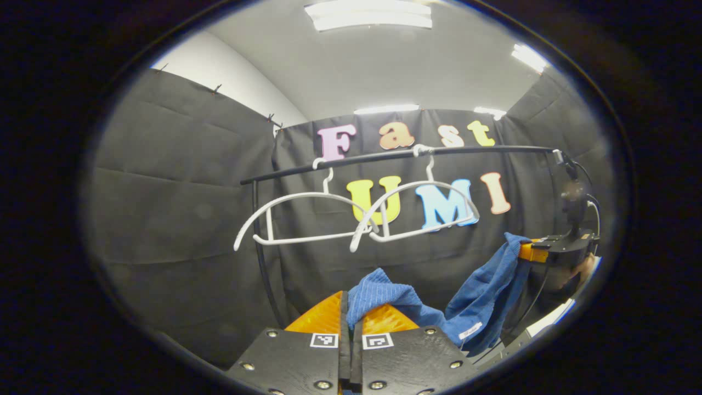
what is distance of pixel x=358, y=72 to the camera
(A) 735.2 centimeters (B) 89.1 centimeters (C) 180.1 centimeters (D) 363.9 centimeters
(C)
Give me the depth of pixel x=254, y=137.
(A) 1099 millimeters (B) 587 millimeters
(A)
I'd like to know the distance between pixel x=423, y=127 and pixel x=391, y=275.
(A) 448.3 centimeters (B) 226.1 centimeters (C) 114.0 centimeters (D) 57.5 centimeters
(C)
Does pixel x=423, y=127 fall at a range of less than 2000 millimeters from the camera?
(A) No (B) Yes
(B)
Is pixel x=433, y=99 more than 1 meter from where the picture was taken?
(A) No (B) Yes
(B)
